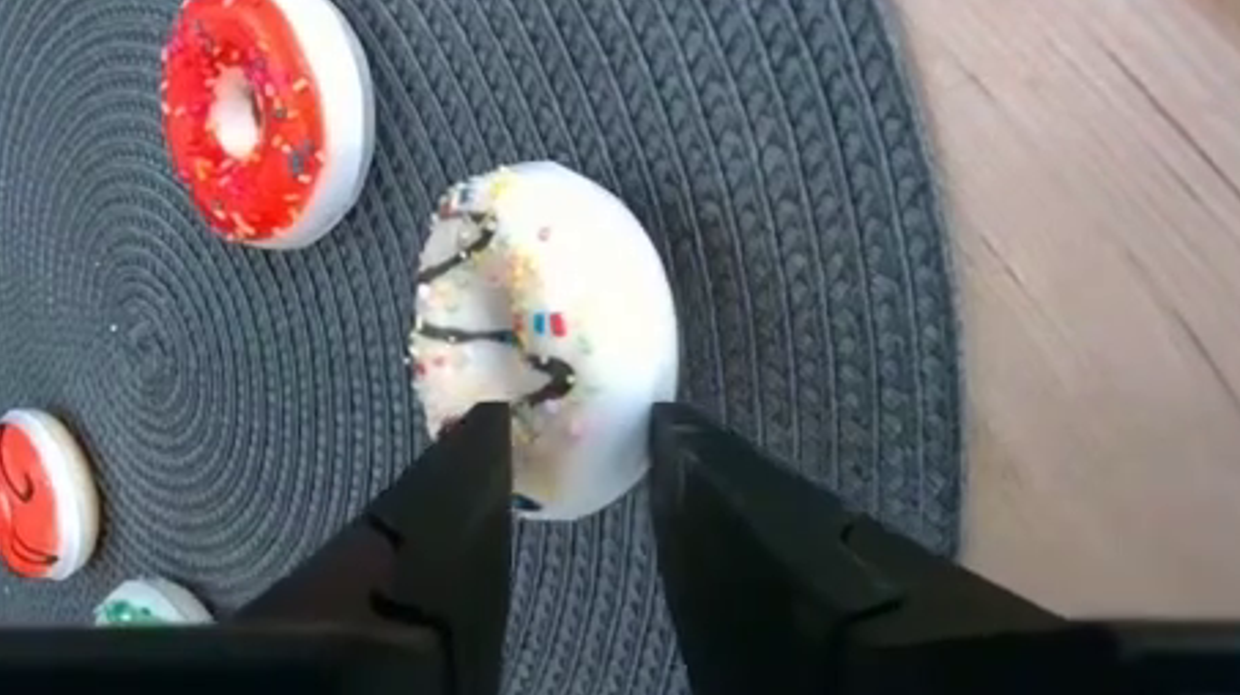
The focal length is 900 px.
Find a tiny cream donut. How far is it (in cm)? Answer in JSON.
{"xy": [548, 324], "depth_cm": 11.6}
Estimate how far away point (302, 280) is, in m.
0.179
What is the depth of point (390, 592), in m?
0.062
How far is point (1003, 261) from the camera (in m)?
0.101
